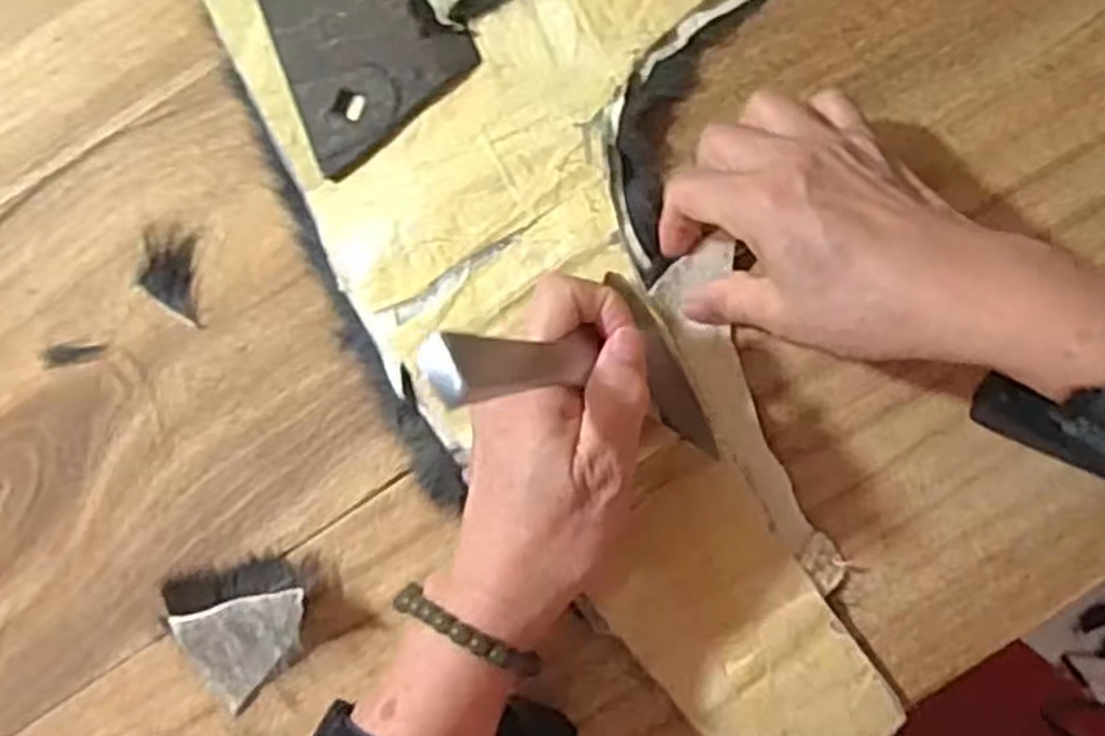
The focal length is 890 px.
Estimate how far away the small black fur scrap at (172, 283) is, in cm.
42.4
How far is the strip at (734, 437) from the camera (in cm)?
39.2
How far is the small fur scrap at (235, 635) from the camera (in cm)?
39.8
